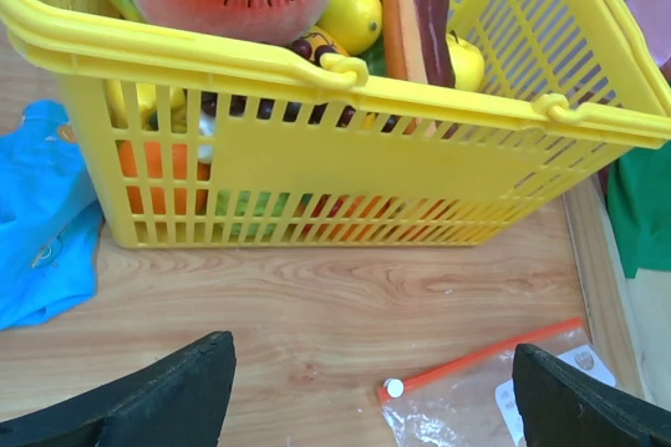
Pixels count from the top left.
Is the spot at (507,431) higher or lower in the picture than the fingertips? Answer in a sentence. The spot at (507,431) is lower in the picture.
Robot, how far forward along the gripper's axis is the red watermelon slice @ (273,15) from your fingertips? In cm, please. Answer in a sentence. The along-axis distance from the fingertips to the red watermelon slice @ (273,15) works out to 33.3 centimetres.
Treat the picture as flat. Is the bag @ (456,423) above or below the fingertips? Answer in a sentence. The bag @ (456,423) appears below the fingertips in the picture.
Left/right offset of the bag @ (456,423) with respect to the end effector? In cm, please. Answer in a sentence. The side offset from the fingertips to the bag @ (456,423) works out to 7.5 centimetres right.
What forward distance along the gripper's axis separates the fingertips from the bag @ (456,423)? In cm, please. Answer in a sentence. In the pointing direction, the distance still to close between the jaws and the bag @ (456,423) is 11.5 centimetres.
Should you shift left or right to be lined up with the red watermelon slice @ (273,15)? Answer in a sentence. With the gripper as reference, the red watermelon slice @ (273,15) sits to the left.
